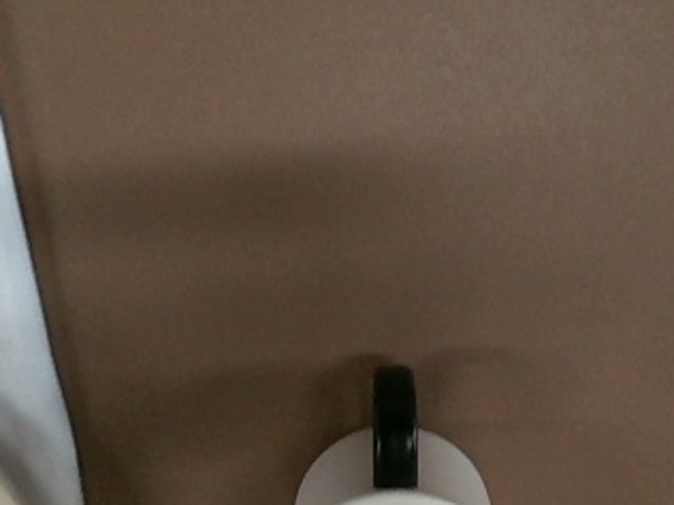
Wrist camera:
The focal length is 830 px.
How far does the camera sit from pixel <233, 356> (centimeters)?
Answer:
approximately 36.2 cm
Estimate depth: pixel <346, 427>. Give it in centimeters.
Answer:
approximately 36.5 cm
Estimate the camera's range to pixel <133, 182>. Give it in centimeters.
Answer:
approximately 35.3 cm
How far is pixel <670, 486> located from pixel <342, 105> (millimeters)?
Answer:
approximately 225 mm
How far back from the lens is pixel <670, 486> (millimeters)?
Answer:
approximately 361 mm
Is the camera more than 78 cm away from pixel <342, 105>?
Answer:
no
